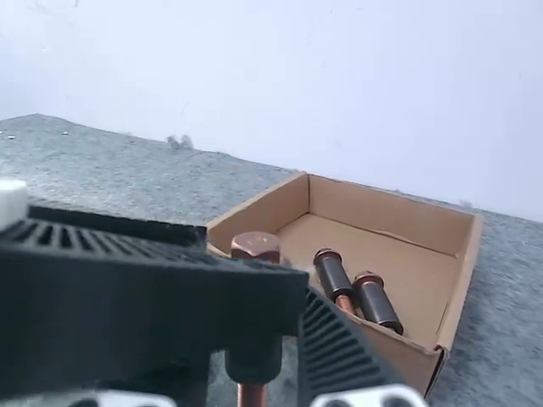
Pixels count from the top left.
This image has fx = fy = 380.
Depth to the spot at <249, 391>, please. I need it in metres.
0.117
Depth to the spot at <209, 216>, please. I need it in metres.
0.346
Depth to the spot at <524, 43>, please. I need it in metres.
0.332
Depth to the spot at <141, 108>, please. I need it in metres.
0.532
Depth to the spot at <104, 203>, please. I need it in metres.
0.361
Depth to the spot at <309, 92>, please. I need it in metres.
0.427
